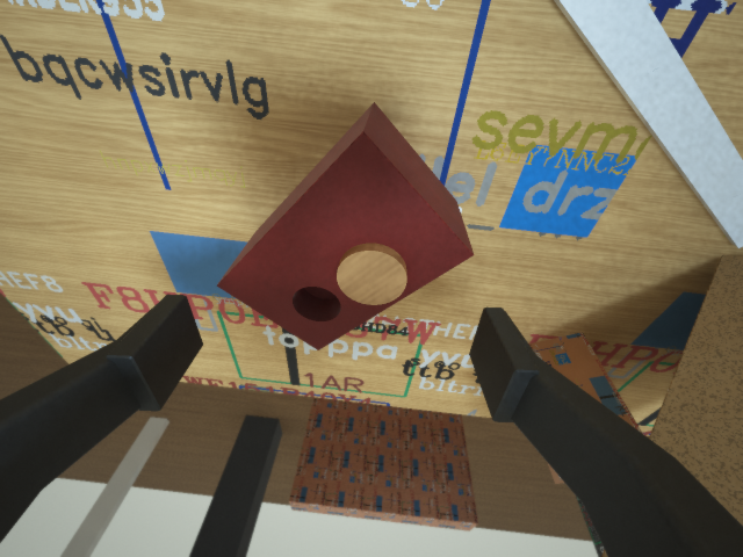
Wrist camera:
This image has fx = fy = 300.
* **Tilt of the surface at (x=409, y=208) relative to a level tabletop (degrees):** 0
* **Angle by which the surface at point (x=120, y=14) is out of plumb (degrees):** 90
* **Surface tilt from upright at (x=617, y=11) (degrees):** 90
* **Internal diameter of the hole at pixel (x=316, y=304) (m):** 0.03
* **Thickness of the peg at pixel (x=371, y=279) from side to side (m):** 0.03
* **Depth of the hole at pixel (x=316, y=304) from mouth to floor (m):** 0.02
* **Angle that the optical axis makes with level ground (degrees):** 50
